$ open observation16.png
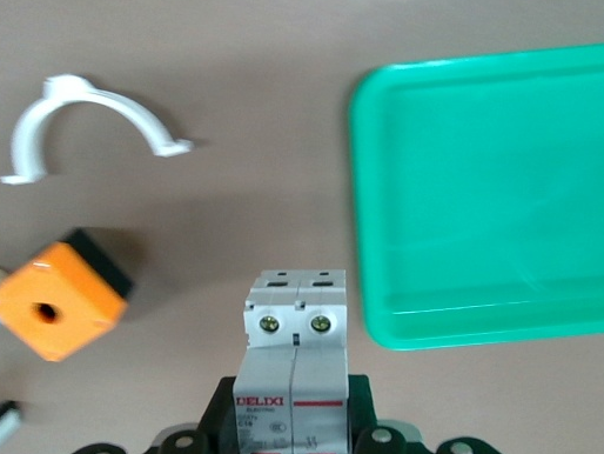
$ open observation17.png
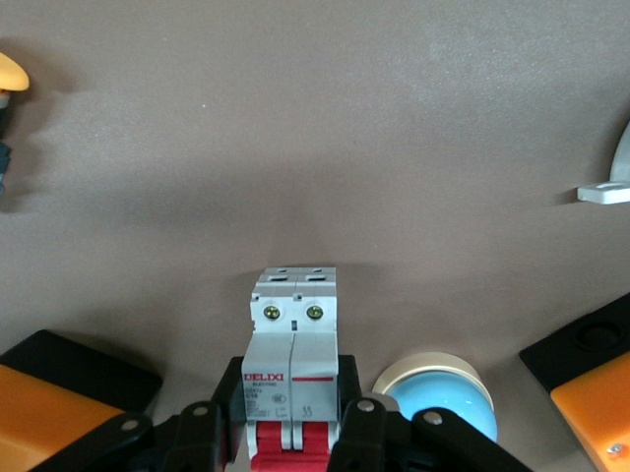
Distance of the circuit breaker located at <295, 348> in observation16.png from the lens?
15.7cm.
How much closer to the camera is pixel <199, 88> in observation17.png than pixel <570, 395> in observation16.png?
32.0cm.
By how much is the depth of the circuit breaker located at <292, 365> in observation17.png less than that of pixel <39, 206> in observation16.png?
26.8cm.
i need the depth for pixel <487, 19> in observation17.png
16.2cm.
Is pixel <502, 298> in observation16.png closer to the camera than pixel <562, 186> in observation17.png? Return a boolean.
False
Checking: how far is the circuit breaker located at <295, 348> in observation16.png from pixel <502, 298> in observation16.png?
34.7cm.
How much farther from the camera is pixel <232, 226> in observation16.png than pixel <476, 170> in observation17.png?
23.5cm.
